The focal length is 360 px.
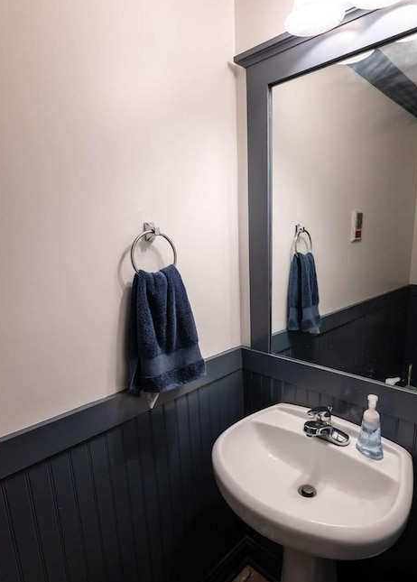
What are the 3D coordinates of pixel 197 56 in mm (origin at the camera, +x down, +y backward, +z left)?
(-706, -1214, 27)

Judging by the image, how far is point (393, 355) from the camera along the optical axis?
1.11 meters

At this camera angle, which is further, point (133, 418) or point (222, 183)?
point (222, 183)

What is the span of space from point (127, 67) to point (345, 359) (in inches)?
42.3

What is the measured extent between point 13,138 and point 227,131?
70cm

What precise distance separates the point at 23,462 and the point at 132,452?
0.32 metres

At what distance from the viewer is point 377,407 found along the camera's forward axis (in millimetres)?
1042

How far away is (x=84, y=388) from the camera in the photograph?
3.25 feet

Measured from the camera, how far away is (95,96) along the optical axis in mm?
989

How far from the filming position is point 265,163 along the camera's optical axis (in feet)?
4.24

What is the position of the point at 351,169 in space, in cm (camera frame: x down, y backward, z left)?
(-43, -132, -51)

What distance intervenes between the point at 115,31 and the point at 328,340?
1.10 meters

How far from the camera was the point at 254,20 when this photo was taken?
126 centimetres

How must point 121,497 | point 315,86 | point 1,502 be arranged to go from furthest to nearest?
point 315,86
point 121,497
point 1,502

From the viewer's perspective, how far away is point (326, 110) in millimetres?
1312

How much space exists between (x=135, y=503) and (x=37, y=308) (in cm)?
69

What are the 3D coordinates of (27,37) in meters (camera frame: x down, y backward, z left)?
(-0.53, -0.88, 0.38)

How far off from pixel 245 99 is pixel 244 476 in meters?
1.24

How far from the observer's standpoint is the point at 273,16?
121 cm

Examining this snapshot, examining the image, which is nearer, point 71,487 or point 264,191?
point 71,487

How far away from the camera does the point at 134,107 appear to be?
1.07m

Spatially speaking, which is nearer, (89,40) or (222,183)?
(89,40)

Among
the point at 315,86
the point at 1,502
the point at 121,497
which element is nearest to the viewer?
the point at 1,502
